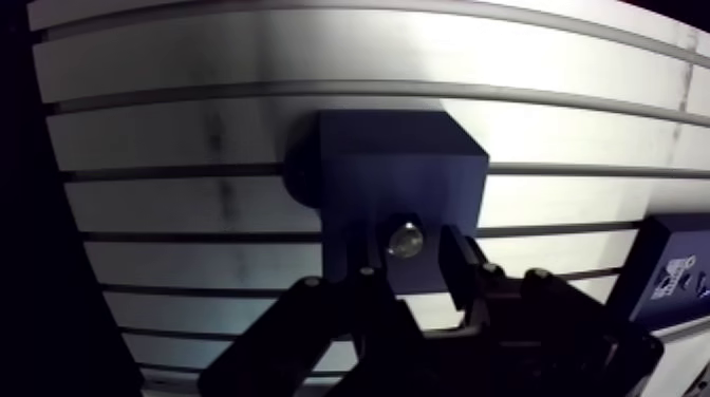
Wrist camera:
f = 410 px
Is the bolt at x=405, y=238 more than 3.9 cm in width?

no

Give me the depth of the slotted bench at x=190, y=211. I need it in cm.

25.6

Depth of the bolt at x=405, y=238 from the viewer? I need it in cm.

17.8

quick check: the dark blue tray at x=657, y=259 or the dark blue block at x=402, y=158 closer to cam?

dark blue block

